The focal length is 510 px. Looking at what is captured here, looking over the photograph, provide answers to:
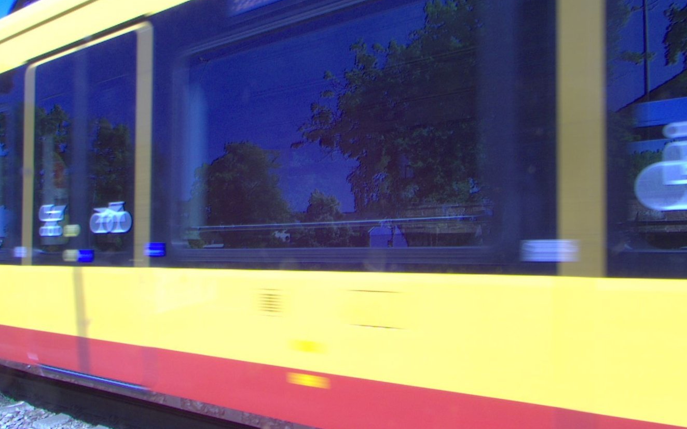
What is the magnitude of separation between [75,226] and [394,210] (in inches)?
103

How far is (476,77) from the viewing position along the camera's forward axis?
2.21 m

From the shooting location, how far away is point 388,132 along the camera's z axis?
9.89ft

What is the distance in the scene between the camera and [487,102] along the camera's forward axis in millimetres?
2189

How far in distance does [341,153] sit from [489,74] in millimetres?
771

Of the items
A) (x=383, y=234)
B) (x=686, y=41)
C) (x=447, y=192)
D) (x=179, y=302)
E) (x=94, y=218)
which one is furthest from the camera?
(x=447, y=192)

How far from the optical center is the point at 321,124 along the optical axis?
9.09ft

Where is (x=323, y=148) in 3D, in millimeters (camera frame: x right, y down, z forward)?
(-99, -312, 2566)

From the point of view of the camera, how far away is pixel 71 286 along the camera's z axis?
3731 millimetres

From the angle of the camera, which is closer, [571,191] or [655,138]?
[571,191]

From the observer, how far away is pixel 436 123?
4982mm

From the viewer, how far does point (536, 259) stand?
2.02m

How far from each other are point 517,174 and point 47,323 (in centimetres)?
367

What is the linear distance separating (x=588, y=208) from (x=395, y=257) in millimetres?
820

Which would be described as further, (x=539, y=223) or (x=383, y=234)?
(x=383, y=234)

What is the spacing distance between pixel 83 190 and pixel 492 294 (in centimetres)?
314

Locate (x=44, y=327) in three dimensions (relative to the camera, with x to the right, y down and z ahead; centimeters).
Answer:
(-235, 86, 396)

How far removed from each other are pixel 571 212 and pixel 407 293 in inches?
29.9

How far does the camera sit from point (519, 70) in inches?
80.3

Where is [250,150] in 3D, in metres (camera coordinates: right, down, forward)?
(-1.15, -0.75, 6.34)

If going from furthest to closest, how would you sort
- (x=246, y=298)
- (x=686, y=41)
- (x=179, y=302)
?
(x=179, y=302) > (x=246, y=298) > (x=686, y=41)

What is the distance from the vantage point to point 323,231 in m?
2.54

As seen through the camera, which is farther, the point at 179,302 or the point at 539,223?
the point at 179,302
